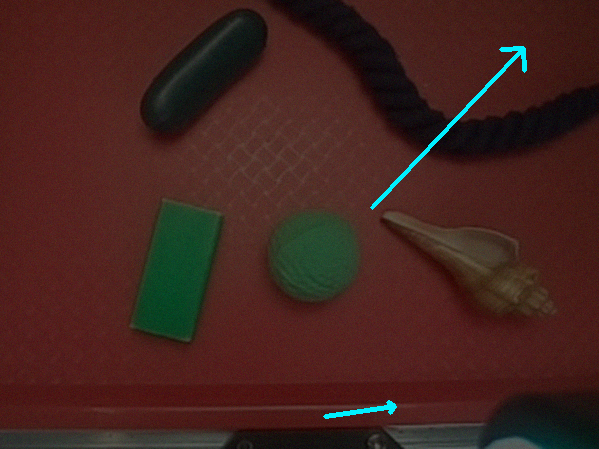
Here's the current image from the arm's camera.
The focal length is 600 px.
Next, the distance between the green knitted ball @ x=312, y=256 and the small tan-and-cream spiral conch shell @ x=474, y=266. ~77 millimeters
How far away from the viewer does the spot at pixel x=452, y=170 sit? ~301 millimeters
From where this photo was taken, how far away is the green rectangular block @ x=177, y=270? ~273 millimeters
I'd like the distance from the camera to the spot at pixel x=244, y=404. ~276 millimeters
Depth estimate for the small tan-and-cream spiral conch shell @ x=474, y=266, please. ~276 millimeters
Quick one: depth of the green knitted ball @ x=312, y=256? ~254 millimeters
